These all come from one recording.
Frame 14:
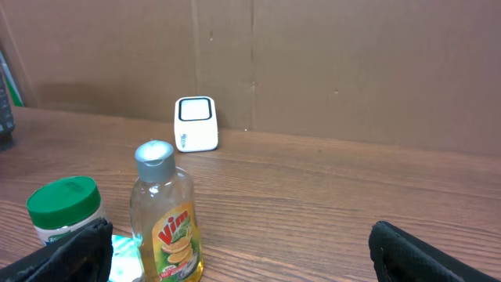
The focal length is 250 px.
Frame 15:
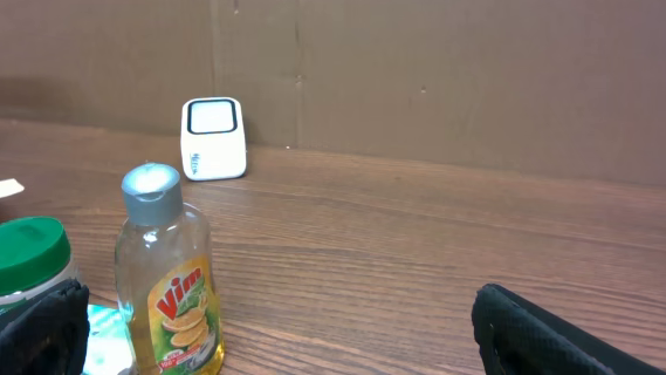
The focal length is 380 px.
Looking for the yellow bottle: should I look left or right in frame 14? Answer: Left
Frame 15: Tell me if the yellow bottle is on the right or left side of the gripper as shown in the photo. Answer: Left
